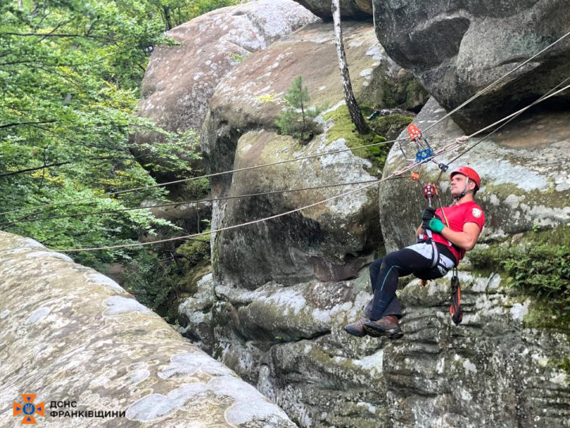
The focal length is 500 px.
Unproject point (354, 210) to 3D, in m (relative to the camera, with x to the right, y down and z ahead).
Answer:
(1.18, -0.07, 8.43)

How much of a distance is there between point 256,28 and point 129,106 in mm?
5496

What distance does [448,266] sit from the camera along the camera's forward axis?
4.80m

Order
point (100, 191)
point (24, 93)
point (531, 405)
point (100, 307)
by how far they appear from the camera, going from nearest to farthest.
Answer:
point (100, 307) → point (531, 405) → point (24, 93) → point (100, 191)

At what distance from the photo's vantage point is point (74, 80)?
9190 mm

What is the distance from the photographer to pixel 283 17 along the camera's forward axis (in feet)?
59.3

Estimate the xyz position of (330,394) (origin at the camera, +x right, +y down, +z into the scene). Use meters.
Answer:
(0.74, 2.97, 8.20)

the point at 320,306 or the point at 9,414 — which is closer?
the point at 9,414

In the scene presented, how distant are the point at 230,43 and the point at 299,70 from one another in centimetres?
632

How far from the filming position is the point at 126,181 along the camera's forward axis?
1415cm

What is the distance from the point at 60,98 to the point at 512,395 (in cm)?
877

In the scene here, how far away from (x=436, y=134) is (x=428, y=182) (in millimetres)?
1304

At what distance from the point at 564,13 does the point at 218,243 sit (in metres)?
8.51

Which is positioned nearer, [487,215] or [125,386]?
[125,386]

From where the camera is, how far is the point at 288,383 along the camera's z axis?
29.8ft

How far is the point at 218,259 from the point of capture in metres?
12.0

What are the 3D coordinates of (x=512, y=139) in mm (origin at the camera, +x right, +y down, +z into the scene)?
(3102, -1012, 6751)

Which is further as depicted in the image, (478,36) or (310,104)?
(310,104)

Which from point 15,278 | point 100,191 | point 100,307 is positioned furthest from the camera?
point 100,191

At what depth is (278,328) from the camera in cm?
941

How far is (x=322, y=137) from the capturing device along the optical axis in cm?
953

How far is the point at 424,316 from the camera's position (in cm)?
675

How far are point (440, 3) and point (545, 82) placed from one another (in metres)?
1.94
